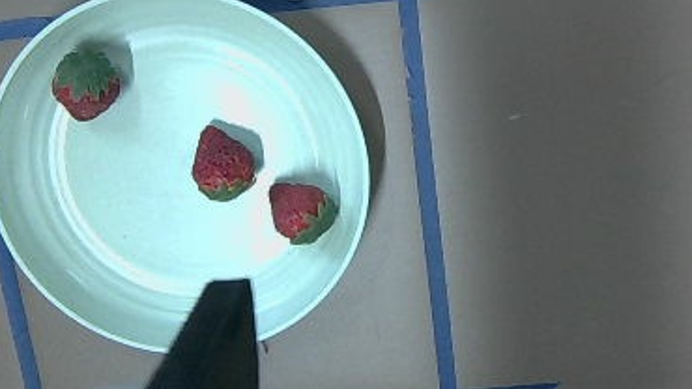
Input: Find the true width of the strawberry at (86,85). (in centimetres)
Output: 3.0 cm
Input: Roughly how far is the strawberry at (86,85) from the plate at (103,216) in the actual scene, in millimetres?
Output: 81 mm
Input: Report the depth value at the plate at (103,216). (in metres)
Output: 0.475 m
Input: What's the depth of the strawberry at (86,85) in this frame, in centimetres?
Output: 43.6 cm
